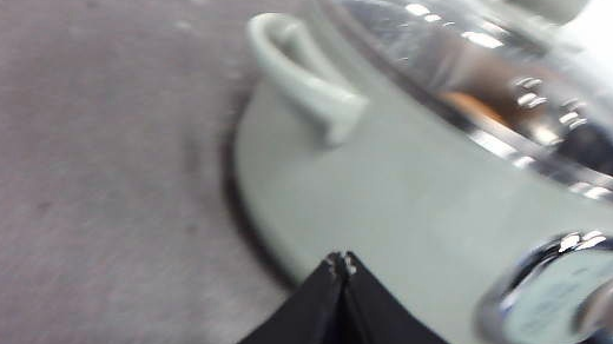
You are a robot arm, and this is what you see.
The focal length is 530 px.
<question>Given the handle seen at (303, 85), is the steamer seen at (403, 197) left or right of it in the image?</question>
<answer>right</answer>
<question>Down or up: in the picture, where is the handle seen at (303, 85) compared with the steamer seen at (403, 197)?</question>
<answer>up</answer>
